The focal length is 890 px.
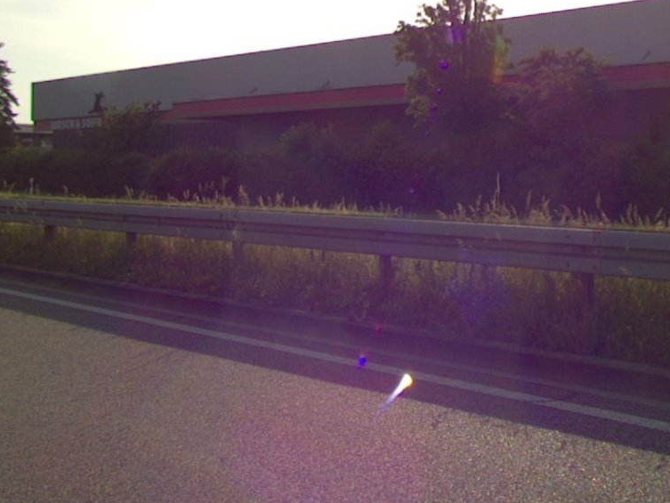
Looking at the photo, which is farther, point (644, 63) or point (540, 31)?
point (540, 31)

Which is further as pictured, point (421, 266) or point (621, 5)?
point (621, 5)

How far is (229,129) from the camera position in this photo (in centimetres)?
6213

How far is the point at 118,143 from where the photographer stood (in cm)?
5696

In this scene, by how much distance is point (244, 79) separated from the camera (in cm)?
6038

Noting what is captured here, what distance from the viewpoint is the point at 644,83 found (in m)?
35.0

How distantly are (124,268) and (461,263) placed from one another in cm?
427

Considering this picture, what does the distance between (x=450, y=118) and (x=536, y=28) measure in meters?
10.7

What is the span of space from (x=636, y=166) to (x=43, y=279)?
24.3 meters

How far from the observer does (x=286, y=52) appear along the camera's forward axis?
57040mm

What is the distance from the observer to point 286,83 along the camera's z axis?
57168 mm

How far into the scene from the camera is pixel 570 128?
32085 millimetres

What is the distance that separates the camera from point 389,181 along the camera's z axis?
3723 cm

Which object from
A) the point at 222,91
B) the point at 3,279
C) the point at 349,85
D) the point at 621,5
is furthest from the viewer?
the point at 222,91

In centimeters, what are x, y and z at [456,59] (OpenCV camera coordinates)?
(499, -762, 3553)

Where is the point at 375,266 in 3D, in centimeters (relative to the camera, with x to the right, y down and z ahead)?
(38, 13, 820)

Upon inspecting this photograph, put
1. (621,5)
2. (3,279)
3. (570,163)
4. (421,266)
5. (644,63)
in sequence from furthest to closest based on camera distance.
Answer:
(621,5), (644,63), (570,163), (3,279), (421,266)

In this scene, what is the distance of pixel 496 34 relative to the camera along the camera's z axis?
37540mm

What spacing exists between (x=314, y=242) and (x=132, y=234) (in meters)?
3.08

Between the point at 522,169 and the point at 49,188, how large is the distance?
37.6 meters

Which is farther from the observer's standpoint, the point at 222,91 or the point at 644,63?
the point at 222,91

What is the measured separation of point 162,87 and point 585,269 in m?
64.2

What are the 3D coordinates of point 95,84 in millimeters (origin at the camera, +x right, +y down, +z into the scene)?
(-19742, -13533, 74568)
